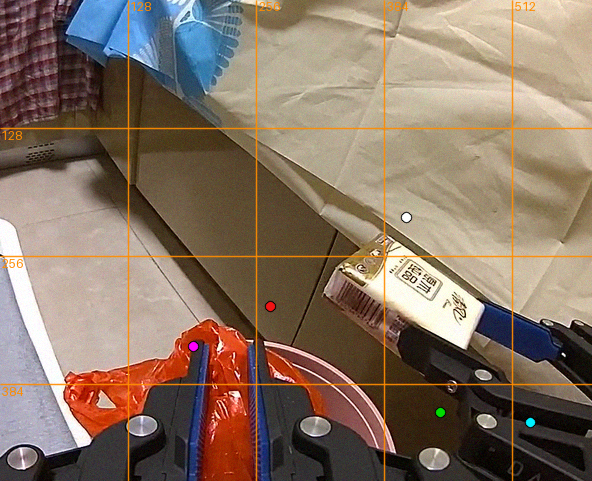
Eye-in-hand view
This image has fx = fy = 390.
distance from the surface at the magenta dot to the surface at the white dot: 24.1 centimeters.
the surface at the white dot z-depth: 31.5 centimeters.
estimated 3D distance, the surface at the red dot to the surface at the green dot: 30.7 centimeters.
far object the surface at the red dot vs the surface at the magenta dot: The surface at the red dot.
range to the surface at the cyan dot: 10.5 centimeters.
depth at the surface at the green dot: 38.8 centimeters.
